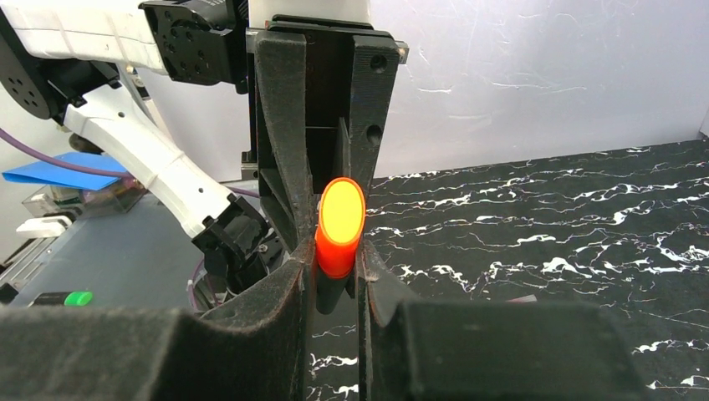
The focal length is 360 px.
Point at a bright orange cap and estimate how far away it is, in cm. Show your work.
Position in the image: (340, 221)
Edges: (319, 224), (362, 231)
Span in pixels = √((362 - 319)² + (231 - 224)²) = 44 px
Real span ≈ 1.4 cm
Distance = focal length × real span / span in pixels = 360 × 1.4 / 44 = 11.5 cm
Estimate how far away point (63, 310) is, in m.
0.034
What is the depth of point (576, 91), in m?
0.634
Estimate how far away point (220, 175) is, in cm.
80.0
